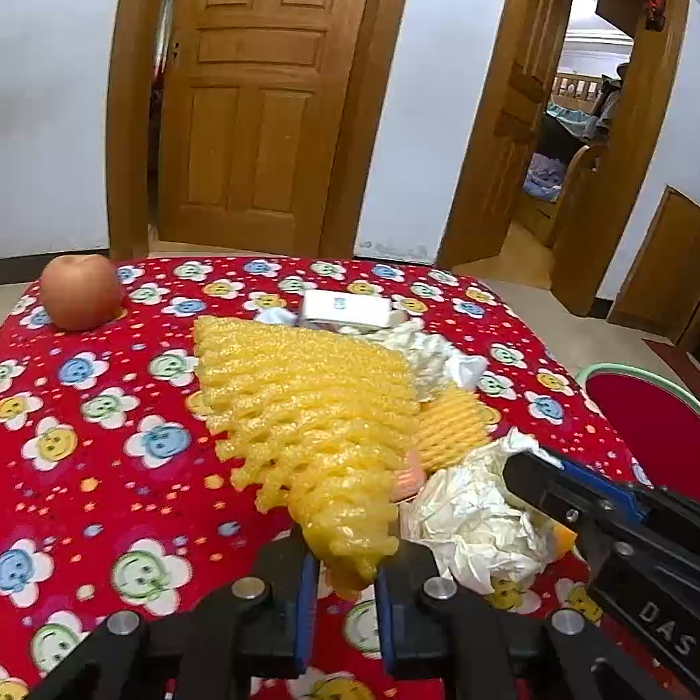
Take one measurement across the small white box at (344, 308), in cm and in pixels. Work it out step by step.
Actual span ≈ 5.0 cm
Edges: (301, 306), (389, 312)
Span in pixels = √((389 − 301)² + (312 − 306)²) = 88 px
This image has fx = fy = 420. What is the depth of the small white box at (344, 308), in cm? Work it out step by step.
Distance = focal length × actual span / span in pixels = 420 × 5.0 / 88 = 23.9 cm
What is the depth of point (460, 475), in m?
0.166
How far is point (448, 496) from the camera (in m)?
0.159
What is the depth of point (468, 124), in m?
1.250
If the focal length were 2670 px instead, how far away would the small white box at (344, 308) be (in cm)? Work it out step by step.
Distance = focal length × actual span / span in pixels = 2670 × 5.0 / 88 = 151.7 cm
